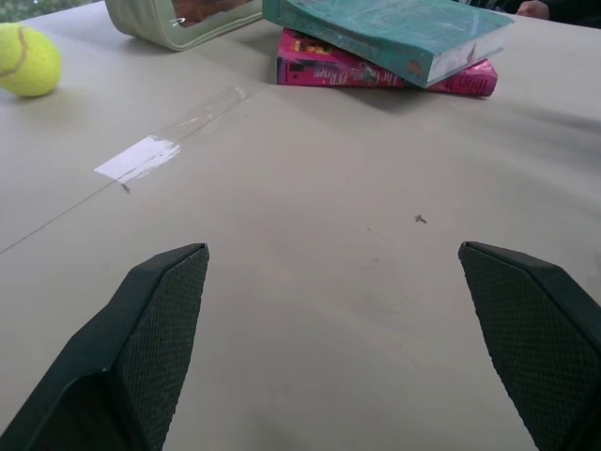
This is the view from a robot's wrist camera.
viewer distance to the point at (155,280) ... 72 mm
camera depth of the point at (83,215) ... 241 mm
estimated 3D distance, the point at (560,324) to the point at (78,236) ... 246 mm
the point at (422,36) depth estimate ... 349 mm
3D dist the point at (155,280) to the point at (227,40) ... 481 mm
measured depth of the point at (227,40) ... 477 mm
